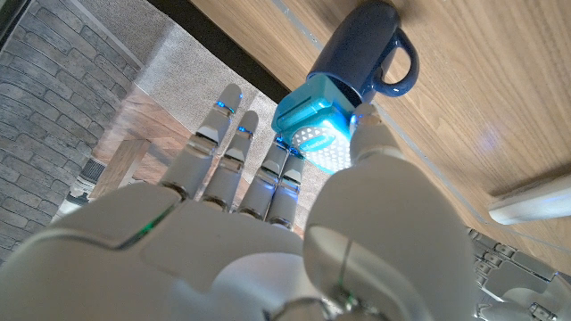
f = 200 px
### Of the phone at (312, 132) and the cup at (361, 49), which one is farther from the camera?
That would be the cup.

### distance camera the spot at pixel (61, 117)
(in mm)
The spot at pixel (61, 117) sits about 420 millimeters away.

### Say the depth of the spot at pixel (153, 131). (in mm)
The spot at pixel (153, 131) sits about 467 millimeters away.

### What's the difference between how far the spot at pixel (46, 71) is and how far the spot at pixel (393, 75) is from the camera in mm?
Estimated 93 millimeters.

### Check whether the distance from the camera to the spot at pixel (140, 53) is below 300 millimeters. Yes or no?
no

### Let me know the depth of the spot at pixel (121, 56). (in mm)
Close to 436 millimeters.

### How far off is the spot at pixel (62, 194) from whoever took this picture in mm?
It's roughly 431 millimeters from the lens.

### What is the direct line distance between the cup at (361, 49) and the phone at (312, 132) in mm?
The distance is about 139 millimeters.

